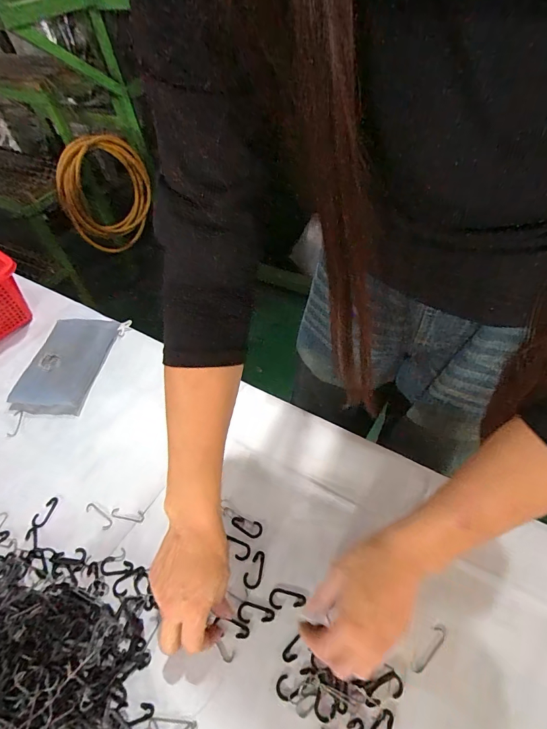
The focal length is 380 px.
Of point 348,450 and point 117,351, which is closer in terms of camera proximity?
point 348,450

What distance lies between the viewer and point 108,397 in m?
0.565

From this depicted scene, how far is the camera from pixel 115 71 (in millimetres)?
1243

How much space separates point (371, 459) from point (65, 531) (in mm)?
375

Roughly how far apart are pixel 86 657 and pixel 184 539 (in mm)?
157

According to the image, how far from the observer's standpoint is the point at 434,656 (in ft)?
1.133

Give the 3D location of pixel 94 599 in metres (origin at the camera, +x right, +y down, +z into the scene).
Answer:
(-0.185, 0.242, 0.390)

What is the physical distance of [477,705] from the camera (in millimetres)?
323

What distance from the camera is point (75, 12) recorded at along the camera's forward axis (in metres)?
1.690

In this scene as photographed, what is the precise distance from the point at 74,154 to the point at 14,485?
1.176m

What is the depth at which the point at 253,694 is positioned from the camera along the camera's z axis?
1.119 feet

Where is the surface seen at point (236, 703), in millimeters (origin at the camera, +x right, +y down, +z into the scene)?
(-33, 303, 338)

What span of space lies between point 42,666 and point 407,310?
0.485 metres

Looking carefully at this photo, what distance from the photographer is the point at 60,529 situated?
447mm

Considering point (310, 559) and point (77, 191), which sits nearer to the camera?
point (310, 559)

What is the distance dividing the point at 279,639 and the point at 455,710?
0.517 ft

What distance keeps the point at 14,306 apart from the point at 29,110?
6.357ft

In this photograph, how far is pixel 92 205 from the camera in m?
1.410

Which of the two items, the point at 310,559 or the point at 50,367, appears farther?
the point at 50,367

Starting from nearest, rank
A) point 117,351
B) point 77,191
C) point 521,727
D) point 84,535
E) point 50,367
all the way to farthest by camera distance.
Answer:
1. point 521,727
2. point 84,535
3. point 50,367
4. point 117,351
5. point 77,191

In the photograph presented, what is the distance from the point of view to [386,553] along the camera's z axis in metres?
0.299

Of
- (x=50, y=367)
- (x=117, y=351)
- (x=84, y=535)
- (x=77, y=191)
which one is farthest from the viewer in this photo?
(x=77, y=191)

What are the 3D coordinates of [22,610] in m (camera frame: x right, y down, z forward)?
(-0.246, 0.242, 0.371)
